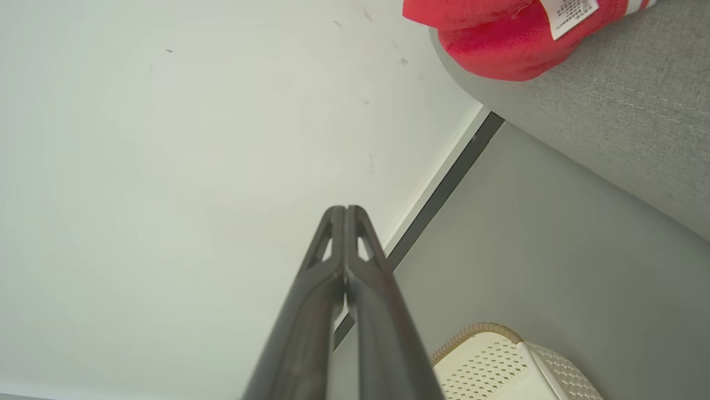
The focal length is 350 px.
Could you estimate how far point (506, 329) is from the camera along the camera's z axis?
395 millimetres

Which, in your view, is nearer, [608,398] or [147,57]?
[608,398]

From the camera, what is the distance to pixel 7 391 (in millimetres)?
822

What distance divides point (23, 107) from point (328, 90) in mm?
460

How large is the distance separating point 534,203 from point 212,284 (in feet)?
2.200

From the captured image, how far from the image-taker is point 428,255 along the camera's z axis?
789mm

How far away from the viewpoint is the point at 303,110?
0.600 meters

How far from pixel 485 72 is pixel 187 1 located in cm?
44.7

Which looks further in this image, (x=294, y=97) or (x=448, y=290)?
(x=448, y=290)

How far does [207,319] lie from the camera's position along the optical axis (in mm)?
824

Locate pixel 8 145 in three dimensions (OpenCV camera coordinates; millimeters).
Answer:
(-545, -86, 533)

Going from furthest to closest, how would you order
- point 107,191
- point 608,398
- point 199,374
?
1. point 199,374
2. point 107,191
3. point 608,398

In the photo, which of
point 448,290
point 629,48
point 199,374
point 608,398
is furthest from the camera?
point 199,374

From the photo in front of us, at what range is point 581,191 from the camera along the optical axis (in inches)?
20.32

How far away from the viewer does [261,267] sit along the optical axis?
769 mm

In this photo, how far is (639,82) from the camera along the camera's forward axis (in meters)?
0.179

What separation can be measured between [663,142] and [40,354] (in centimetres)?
114.9

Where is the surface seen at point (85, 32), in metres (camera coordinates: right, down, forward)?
(-0.377, -0.234, 0.480)

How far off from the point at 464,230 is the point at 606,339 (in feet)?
1.052

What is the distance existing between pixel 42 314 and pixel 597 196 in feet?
3.505

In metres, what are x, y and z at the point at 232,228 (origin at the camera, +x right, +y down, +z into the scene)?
(-0.250, 0.057, 0.701)

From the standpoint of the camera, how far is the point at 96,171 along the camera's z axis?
58.5 centimetres

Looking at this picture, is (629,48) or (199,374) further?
(199,374)
